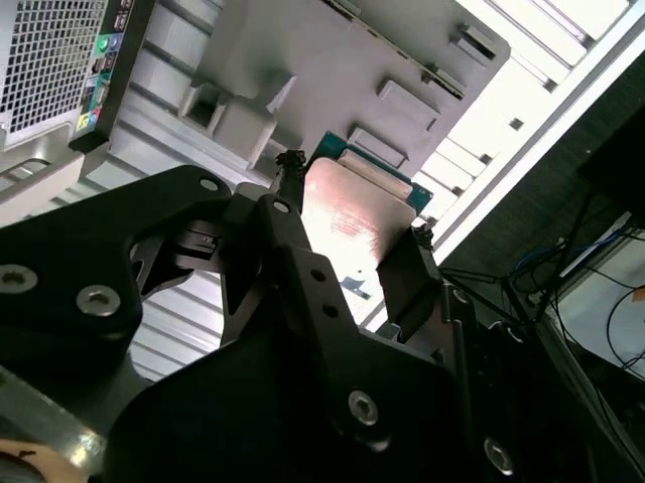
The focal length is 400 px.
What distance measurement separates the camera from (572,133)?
1171mm

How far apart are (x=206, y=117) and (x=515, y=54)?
267 mm

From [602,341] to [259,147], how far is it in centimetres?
161.6

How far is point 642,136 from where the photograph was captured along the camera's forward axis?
3.680 feet

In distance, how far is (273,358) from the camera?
0.073m

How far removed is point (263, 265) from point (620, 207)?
4.907ft

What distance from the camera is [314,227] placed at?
0.482 feet

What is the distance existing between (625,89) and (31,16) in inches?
53.86

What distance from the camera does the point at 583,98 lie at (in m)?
0.345

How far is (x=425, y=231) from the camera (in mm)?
148

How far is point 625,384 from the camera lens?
1605mm

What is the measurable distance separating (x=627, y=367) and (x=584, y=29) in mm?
1589

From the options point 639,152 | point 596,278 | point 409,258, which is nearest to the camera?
point 409,258

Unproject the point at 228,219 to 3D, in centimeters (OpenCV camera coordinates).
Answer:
(-2.4, -0.5, 10.3)

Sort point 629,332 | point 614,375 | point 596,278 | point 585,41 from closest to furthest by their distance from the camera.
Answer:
point 585,41
point 596,278
point 629,332
point 614,375

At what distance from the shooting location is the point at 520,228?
1346 mm

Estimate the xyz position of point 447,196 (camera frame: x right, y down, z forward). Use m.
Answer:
(0.128, -0.043, 0.401)

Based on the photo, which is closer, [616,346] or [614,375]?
[616,346]

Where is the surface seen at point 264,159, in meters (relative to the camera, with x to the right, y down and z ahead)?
(-0.052, -0.075, 0.372)

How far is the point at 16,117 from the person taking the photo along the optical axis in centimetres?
25.0

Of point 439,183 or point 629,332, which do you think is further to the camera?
point 629,332

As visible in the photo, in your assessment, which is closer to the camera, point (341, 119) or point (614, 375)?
point (341, 119)

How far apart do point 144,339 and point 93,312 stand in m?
0.519
